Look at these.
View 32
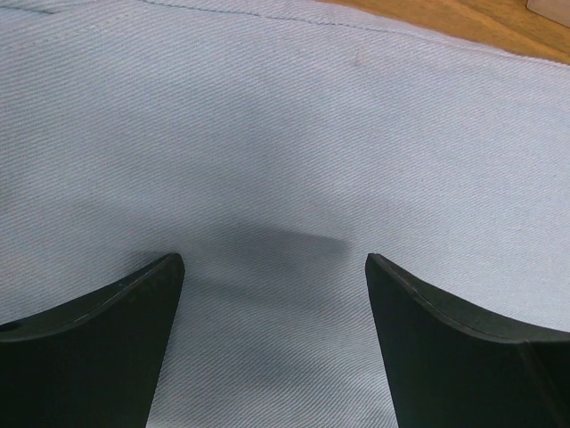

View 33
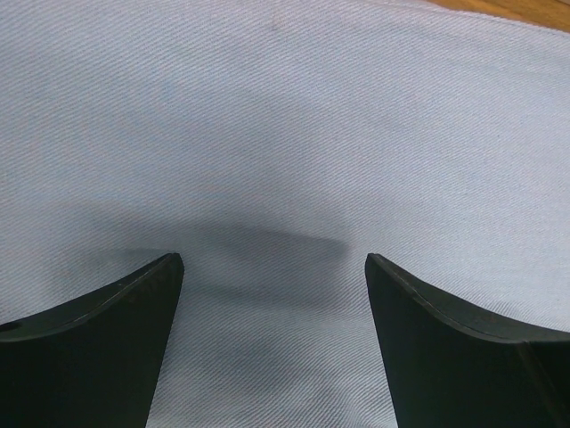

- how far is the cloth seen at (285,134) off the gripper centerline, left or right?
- 0.6cm to the right
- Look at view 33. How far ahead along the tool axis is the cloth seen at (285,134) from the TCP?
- 4.4cm
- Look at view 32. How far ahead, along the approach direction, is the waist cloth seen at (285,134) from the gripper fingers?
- 4.6cm
